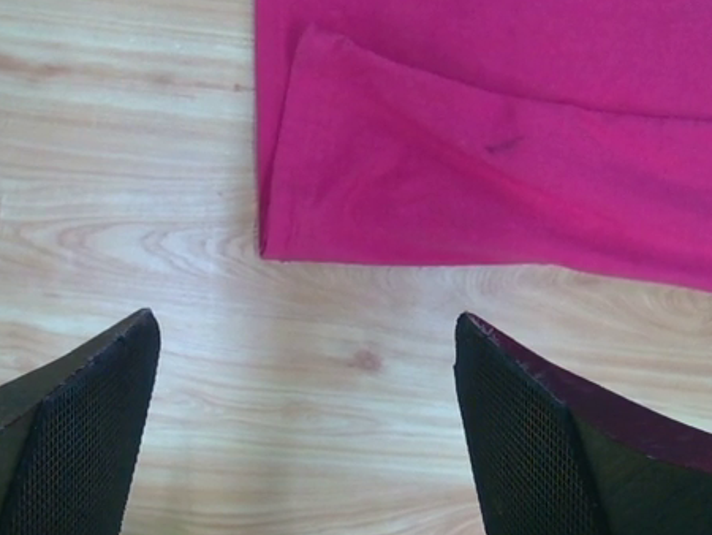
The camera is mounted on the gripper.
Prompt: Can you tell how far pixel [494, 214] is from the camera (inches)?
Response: 13 in

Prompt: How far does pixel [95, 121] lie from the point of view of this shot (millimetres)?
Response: 298 mm

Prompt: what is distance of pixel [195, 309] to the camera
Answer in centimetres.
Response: 32 cm

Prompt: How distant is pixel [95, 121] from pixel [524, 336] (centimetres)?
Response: 25 cm

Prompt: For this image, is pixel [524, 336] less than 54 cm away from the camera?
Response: yes

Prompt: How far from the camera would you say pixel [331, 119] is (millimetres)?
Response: 310 mm

